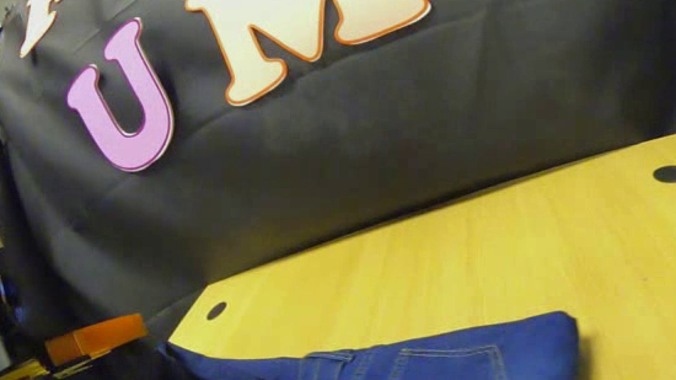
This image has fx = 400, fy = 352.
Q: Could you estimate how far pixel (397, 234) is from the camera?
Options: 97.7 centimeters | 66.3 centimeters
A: 66.3 centimeters
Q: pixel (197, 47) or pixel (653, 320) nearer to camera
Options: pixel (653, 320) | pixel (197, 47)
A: pixel (653, 320)
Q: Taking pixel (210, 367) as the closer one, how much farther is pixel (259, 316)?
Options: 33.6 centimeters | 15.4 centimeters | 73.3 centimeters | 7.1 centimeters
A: 15.4 centimeters
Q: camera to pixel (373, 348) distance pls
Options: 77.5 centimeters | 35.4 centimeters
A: 35.4 centimeters
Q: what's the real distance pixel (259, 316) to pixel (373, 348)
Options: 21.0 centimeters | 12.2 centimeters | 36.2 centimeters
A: 36.2 centimeters
